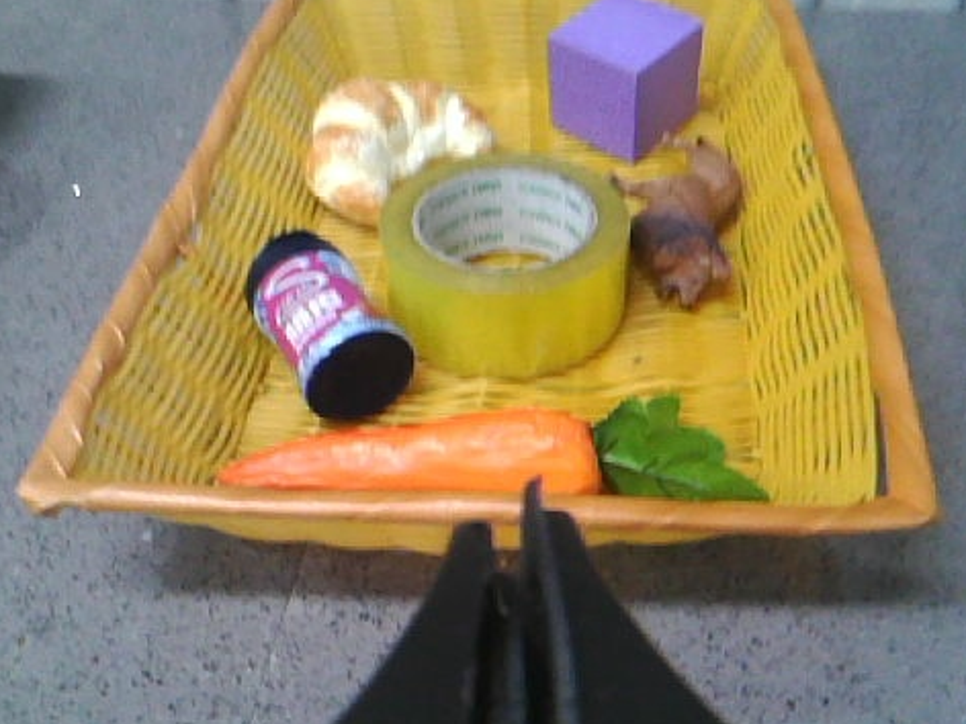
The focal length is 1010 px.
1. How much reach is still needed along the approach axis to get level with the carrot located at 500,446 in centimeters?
22.2 cm
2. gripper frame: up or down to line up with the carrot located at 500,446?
Down
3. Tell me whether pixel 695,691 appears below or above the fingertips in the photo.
Below
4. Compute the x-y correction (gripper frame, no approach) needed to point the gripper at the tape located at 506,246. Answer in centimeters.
0.1 cm left; 6.9 cm down
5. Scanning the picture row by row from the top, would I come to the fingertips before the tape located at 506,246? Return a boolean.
False
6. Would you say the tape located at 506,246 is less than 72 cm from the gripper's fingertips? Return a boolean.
True
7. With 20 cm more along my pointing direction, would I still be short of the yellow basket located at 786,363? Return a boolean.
True
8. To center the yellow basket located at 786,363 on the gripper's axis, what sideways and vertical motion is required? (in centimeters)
11.2 cm right; 8.9 cm down
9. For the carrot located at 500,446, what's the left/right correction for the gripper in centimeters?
0.4 cm left
